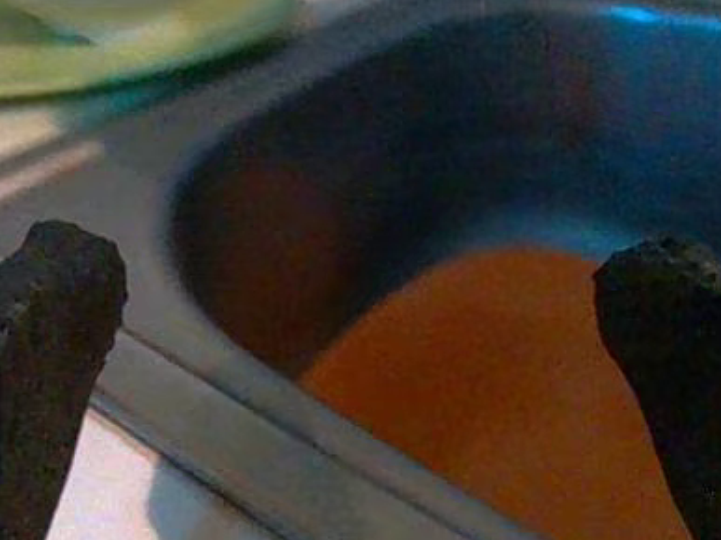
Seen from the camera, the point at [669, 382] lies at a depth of 92 millimeters.
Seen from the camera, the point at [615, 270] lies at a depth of 100 millimeters.
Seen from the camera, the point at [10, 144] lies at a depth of 268 millimeters.
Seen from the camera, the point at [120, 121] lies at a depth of 279 millimeters.
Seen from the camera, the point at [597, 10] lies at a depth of 417 millimeters.
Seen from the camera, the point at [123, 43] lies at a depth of 344 millimeters.
